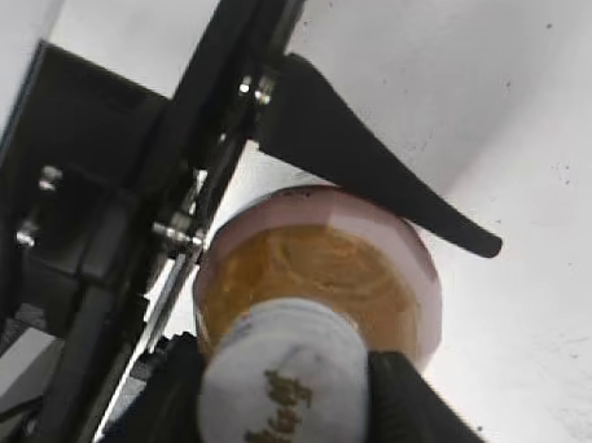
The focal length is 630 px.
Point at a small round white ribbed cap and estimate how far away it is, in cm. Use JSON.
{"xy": [284, 395], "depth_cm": 10.2}
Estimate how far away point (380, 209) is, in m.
0.152
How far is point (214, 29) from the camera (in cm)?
15.0
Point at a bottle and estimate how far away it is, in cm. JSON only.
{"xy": [315, 279], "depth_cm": 13.5}
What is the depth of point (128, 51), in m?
0.315
